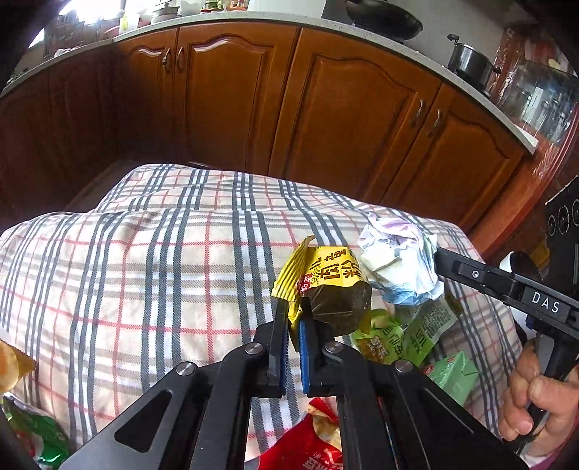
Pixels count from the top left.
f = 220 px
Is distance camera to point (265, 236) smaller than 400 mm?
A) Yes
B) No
A)
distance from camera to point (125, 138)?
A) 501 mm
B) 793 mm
B)
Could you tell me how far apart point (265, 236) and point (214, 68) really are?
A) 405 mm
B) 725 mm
B)
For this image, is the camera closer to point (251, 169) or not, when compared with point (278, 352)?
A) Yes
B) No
B)
